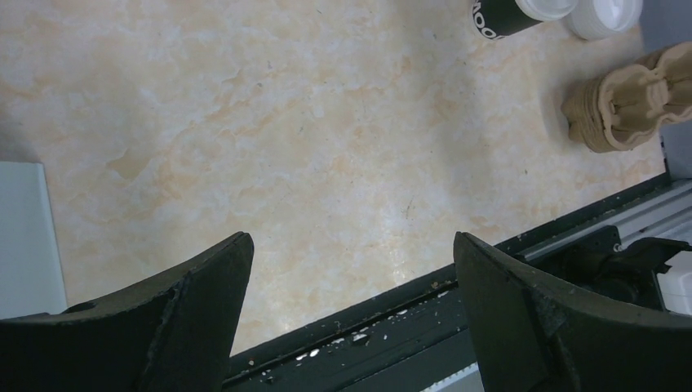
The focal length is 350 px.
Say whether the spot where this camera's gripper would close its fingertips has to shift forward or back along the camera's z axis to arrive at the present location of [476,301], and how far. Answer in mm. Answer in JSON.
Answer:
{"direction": "back", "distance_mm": 27}

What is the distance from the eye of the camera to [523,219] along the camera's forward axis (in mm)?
523

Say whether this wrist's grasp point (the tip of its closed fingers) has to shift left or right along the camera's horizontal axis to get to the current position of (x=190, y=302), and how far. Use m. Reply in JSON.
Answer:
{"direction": "left", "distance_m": 0.043}

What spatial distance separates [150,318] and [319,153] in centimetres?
36.6

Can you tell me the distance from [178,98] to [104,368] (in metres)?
0.382

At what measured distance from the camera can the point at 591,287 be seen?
47.0 cm

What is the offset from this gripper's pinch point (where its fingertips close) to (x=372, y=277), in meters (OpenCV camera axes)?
(0.027, 0.086, 0.310)

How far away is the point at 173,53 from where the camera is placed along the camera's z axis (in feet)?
1.255

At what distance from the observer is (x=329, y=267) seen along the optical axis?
1.450ft

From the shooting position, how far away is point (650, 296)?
1.325 ft

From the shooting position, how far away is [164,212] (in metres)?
0.386

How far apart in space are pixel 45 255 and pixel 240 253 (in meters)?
0.344

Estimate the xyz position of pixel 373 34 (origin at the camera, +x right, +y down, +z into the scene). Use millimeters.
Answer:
(27, -205, 446)

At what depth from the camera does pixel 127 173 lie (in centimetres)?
37.5

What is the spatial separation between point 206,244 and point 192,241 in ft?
0.047

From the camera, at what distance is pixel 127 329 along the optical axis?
6.8cm

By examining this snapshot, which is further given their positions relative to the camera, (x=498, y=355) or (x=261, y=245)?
(x=261, y=245)

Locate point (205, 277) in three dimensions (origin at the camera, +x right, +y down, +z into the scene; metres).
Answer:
(-0.043, 0.024, 0.102)

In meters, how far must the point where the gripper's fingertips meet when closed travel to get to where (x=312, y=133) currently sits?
0.300

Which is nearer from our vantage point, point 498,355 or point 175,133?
point 498,355

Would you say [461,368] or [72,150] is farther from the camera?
[461,368]

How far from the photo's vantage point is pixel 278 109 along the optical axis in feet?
1.367

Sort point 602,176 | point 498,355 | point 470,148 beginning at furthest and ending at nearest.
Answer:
point 602,176 > point 470,148 > point 498,355

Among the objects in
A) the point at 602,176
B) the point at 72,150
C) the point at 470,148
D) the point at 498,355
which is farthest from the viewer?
the point at 602,176

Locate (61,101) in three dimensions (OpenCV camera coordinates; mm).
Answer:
(-296, -96, 355)

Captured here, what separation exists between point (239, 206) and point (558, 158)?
471mm

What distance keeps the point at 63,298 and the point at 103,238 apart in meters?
0.071
